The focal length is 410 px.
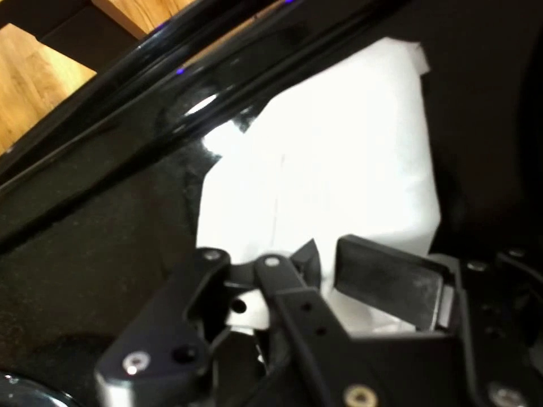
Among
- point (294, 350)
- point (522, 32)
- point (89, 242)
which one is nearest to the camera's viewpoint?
point (294, 350)

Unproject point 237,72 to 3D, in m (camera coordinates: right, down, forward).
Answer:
(-0.015, -0.056, 0.178)

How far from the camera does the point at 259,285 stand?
11.4cm

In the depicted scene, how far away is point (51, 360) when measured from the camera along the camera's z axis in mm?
196

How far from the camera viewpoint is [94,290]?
19.2 cm

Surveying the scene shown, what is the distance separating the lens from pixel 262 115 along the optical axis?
17.0cm

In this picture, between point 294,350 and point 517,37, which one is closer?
point 294,350

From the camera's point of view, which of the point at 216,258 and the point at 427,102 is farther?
the point at 427,102

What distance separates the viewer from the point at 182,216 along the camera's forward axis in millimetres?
186

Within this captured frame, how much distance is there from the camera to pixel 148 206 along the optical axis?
7.39 inches

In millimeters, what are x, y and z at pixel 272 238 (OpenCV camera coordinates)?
(0, 14, 162)

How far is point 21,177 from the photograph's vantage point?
19.3 cm

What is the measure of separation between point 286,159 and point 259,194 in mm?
18

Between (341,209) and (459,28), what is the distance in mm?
89

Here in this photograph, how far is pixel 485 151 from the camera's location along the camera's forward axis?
0.168 meters

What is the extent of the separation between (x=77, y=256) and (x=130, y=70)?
0.425 feet

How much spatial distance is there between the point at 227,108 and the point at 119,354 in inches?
4.79

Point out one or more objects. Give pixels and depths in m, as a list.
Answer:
- napkin [331, 158]: 0.156 m
- glossy black stove [122, 237]: 0.190 m
